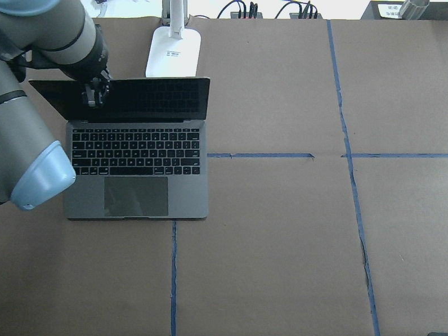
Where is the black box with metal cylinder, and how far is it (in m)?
(408, 9), 1.080 m
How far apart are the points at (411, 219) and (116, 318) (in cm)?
65.6
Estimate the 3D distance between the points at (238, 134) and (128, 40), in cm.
38.7
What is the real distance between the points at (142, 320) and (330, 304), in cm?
37.4
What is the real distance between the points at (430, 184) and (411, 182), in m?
0.040
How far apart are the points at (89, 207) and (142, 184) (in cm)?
12.4
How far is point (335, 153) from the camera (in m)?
0.903
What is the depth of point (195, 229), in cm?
83.3
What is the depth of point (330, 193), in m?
0.866
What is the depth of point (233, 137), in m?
0.917
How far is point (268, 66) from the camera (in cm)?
98.7
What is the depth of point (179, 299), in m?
0.786
